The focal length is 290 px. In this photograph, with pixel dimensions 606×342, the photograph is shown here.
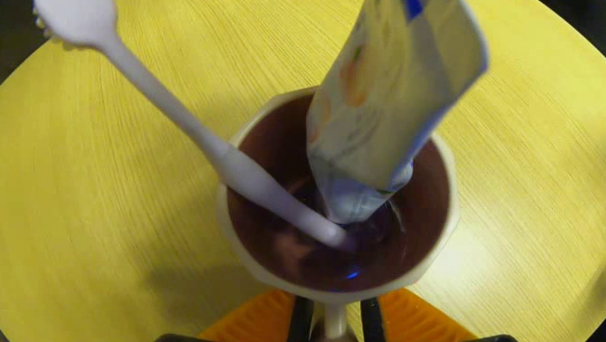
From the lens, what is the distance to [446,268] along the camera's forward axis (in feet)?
0.562

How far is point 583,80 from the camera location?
0.203 meters

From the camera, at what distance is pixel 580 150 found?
0.183 m

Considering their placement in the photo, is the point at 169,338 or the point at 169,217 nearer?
the point at 169,338

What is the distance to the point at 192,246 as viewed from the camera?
0.618 feet

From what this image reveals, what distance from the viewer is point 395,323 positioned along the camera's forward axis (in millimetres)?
91

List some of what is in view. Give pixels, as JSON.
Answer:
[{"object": "toothpaste tube", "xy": [396, 71]}, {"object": "beige cup", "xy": [282, 233]}, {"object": "white toothbrush", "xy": [161, 98]}]

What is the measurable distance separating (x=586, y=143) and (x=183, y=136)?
0.378 m

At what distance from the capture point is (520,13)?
0.238m

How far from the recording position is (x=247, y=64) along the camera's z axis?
0.759 feet

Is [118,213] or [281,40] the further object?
[281,40]

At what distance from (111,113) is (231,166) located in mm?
229

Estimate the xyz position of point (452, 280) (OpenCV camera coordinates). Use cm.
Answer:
(10.0, 8.9, 16.8)

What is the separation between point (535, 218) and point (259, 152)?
216 mm

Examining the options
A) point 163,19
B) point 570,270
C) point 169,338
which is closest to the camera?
point 169,338

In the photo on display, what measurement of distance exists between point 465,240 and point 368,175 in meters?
0.156

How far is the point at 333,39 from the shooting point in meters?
0.233

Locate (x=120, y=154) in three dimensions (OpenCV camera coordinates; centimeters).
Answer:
(-15.9, -1.3, 21.5)
